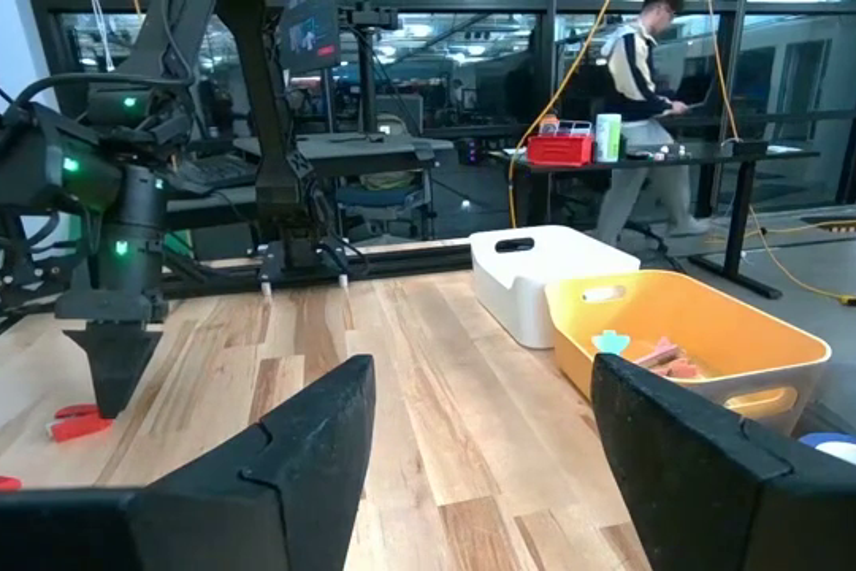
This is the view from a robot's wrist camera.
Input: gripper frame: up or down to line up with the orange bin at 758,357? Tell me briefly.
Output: Move the gripper down.
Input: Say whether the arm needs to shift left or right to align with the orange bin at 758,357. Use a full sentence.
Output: Relative to my fingers, the orange bin at 758,357 is on my right.
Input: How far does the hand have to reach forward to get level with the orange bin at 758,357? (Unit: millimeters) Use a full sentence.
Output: Only counting the approach direction, the orange bin at 758,357 is forward of the fingertip plane by 263 mm.
